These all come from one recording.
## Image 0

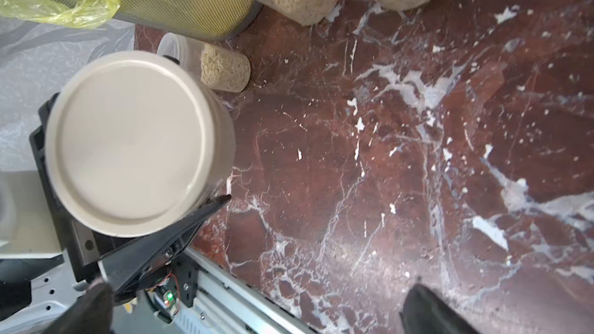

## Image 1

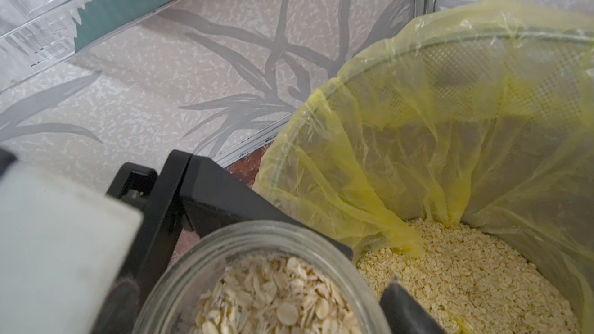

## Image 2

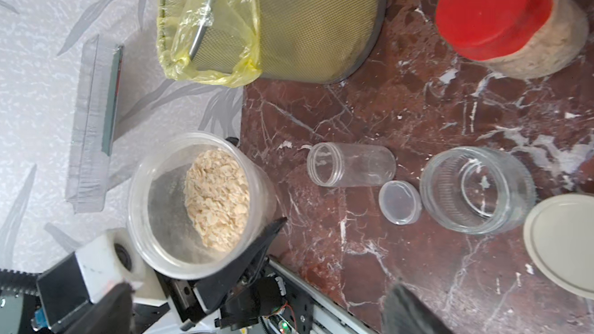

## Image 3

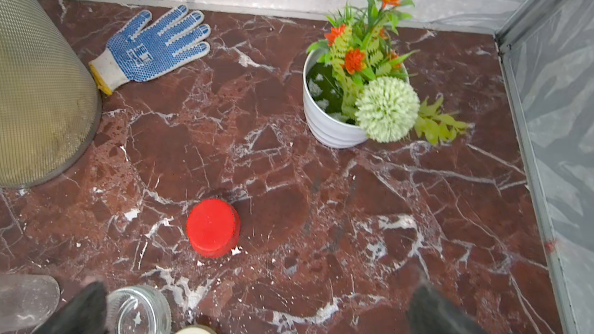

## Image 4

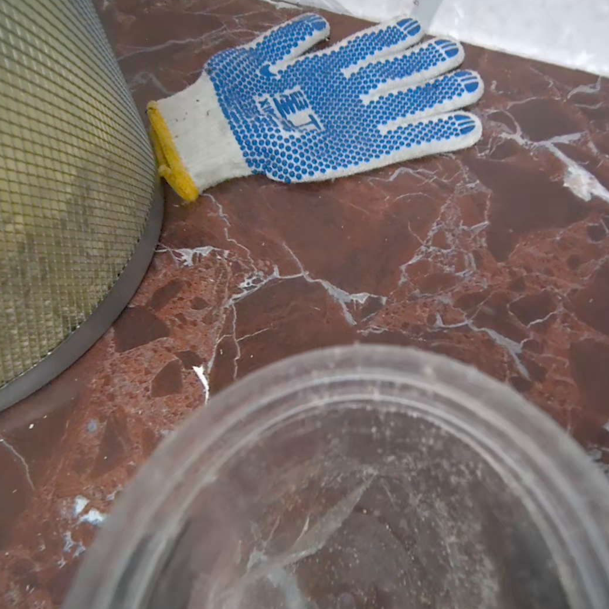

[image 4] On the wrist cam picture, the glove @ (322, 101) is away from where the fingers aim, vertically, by 8.3 centimetres up.
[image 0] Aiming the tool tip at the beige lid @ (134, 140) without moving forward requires 5.7 centimetres to the left and 1.8 centimetres up.
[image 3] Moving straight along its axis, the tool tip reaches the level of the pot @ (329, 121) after 26.9 centimetres.
